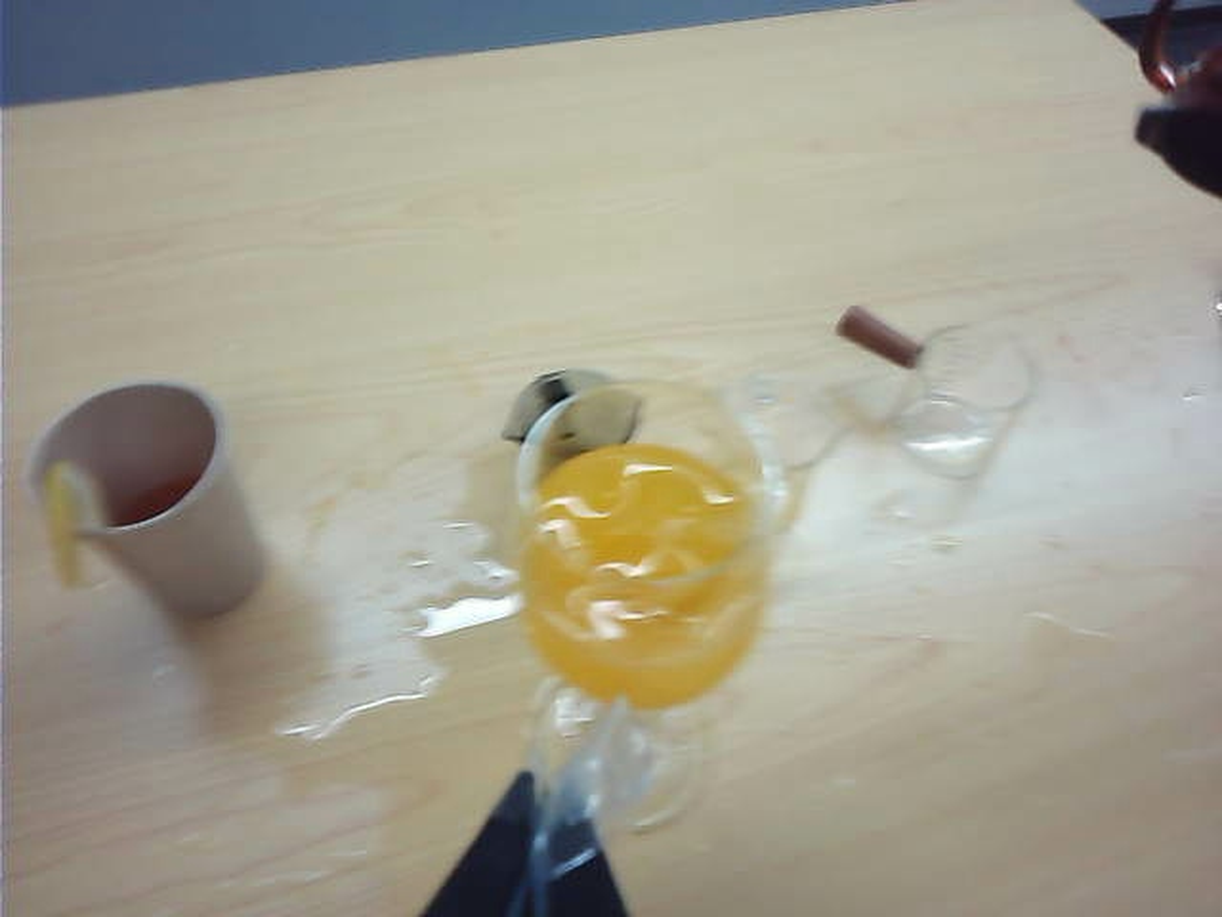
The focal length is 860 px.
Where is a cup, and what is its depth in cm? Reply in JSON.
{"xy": [146, 444], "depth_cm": 38.6}
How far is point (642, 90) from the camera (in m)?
0.697
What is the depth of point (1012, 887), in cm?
34.9
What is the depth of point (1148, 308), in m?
0.562
